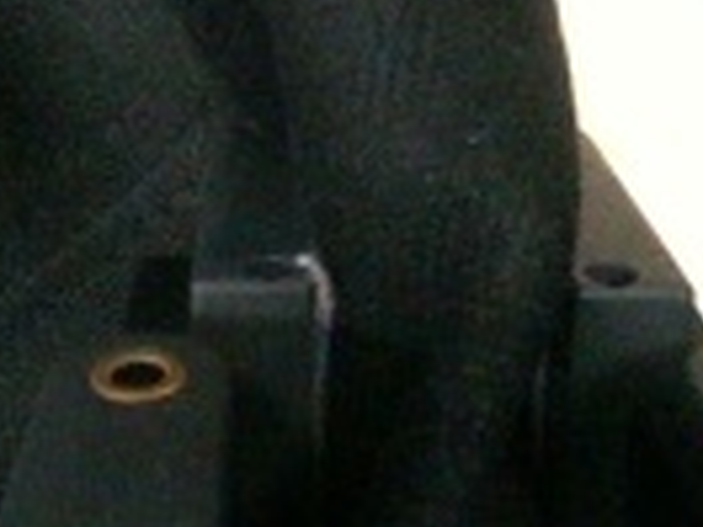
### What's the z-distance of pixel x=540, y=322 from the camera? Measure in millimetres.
Looks like 83mm.

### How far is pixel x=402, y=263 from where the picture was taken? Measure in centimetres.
Estimated at 8.3cm.

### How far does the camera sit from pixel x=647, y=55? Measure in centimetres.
The camera is 32.1cm from pixel x=647, y=55.

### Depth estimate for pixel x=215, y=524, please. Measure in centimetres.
Close to 6.3cm.

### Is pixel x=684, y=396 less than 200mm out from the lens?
yes

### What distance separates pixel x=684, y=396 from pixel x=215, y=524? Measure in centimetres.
Around 3.1cm, point to point.

